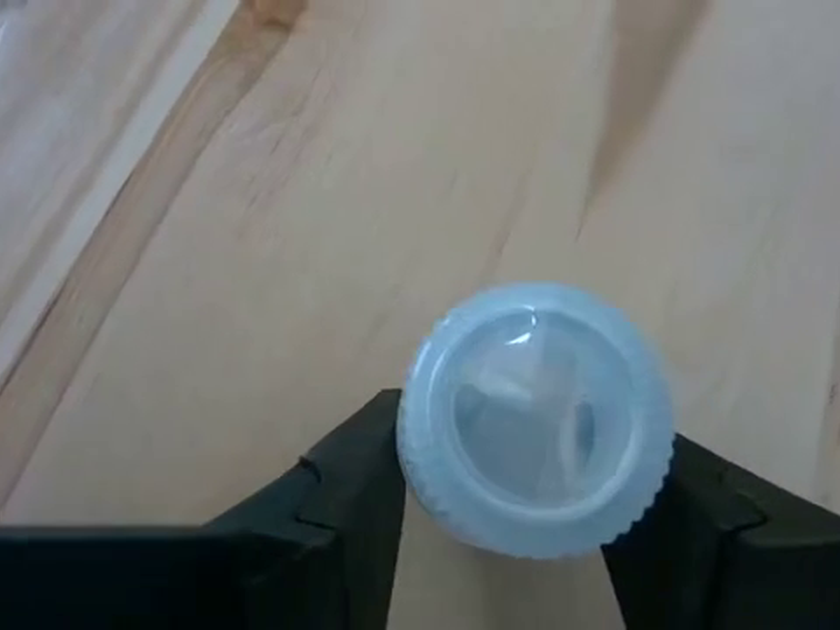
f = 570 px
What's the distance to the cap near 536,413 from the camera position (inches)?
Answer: Close to 3.1 in.
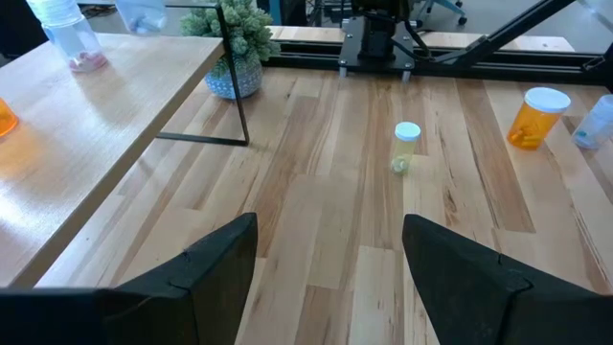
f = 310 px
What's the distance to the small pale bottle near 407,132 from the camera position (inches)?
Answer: Close to 13.1 in.
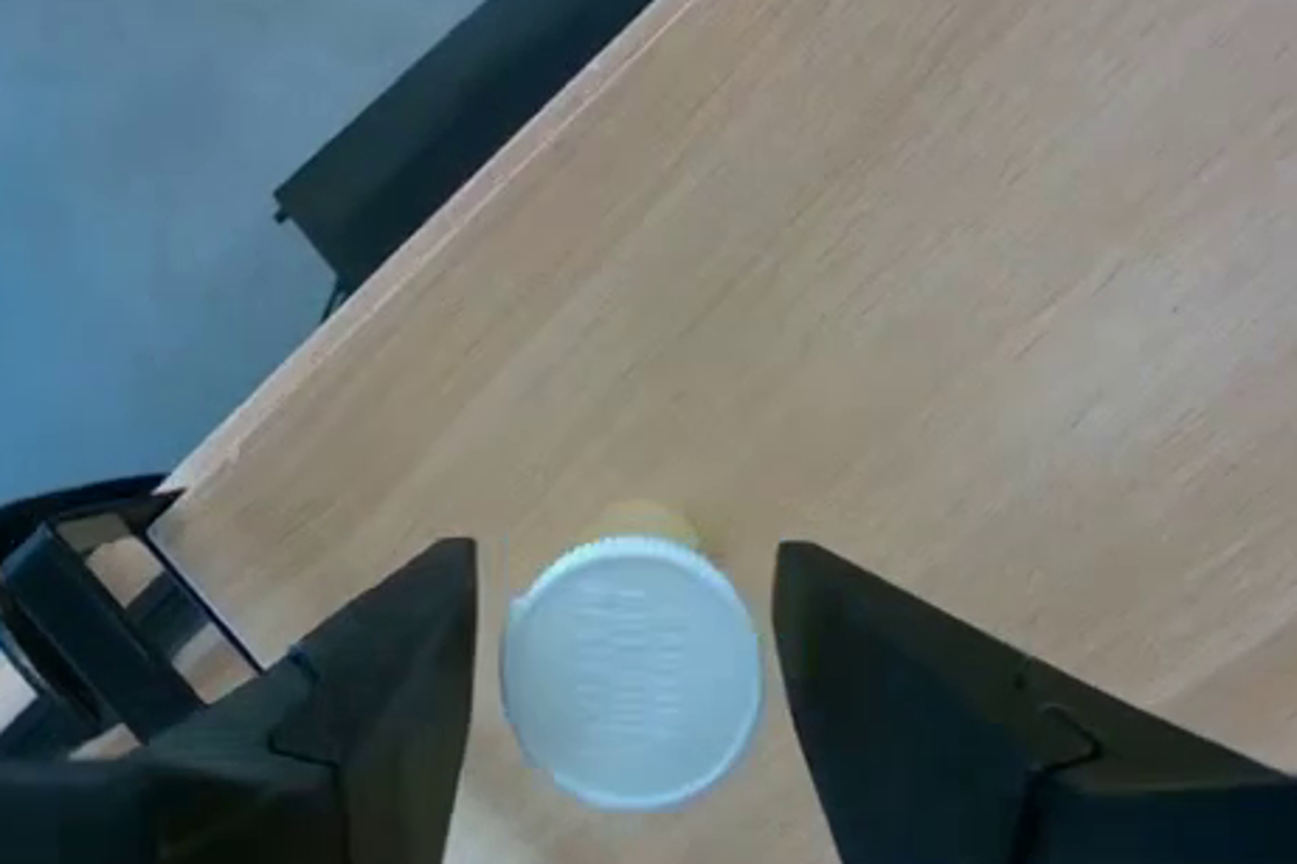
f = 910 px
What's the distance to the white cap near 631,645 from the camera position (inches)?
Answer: Close to 3.6 in.
